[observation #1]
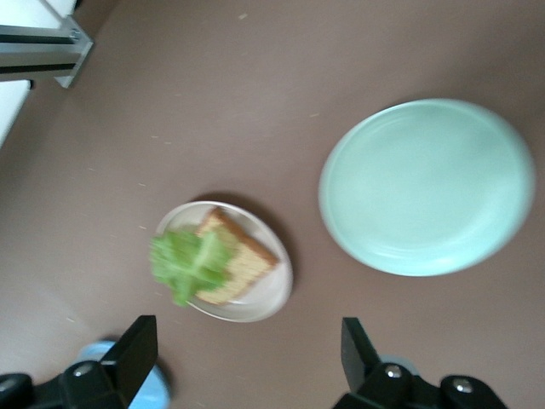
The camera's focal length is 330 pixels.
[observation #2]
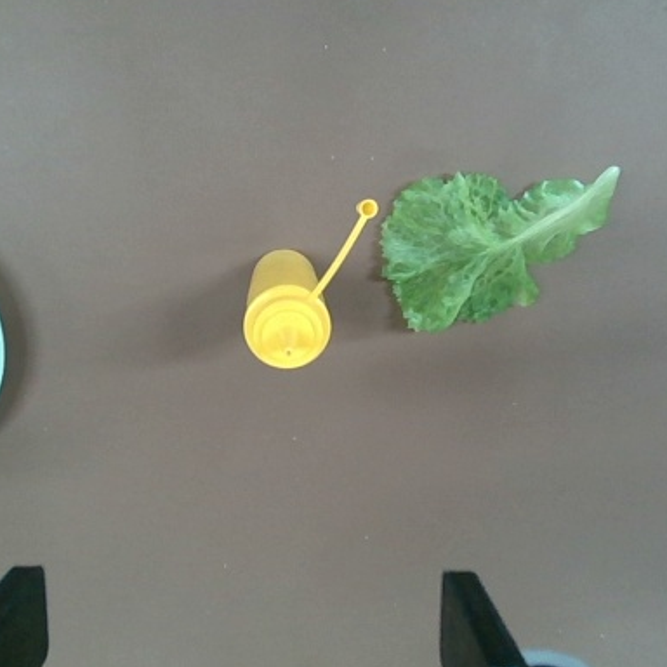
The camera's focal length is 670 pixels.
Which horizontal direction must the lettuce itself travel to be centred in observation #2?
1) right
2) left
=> 2)
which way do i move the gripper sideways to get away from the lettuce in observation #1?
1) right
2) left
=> 1)
